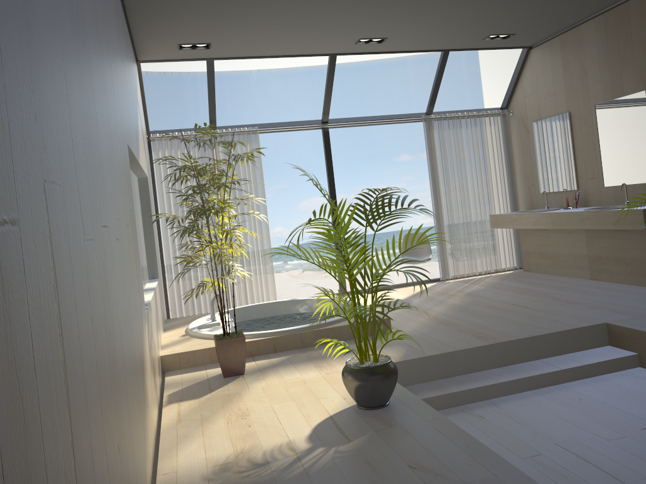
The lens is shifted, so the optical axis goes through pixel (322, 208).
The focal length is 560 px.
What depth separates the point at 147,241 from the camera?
193 inches

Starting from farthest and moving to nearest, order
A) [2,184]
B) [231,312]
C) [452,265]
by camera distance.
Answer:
[452,265] > [231,312] > [2,184]

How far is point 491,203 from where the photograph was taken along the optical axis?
7.20 meters

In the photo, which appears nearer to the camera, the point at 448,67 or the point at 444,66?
the point at 444,66

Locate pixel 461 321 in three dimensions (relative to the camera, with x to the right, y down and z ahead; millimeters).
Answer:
(1165, 953, 4699)

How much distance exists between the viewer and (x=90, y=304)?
1.37 metres

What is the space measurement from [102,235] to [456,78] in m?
16.7

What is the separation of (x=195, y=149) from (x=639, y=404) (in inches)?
189

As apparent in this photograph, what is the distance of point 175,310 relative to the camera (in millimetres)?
6126

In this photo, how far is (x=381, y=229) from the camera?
2955mm

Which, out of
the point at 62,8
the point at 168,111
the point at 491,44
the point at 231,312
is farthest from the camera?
the point at 168,111

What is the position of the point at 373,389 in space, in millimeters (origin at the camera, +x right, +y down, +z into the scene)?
(255, 919, 2838)

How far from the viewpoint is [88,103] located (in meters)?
1.71

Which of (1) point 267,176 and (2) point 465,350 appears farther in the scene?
(1) point 267,176

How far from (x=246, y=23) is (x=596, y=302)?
3.90 meters

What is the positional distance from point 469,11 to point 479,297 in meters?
2.80

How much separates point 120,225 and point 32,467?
1.62 metres

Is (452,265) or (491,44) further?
(452,265)

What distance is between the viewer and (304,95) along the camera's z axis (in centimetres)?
1717

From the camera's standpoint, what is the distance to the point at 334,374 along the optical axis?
3606 mm

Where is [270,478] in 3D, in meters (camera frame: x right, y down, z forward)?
(-0.21, 1.10, 2.26)

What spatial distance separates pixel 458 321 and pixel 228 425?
244 centimetres

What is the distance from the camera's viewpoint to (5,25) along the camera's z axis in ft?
2.86
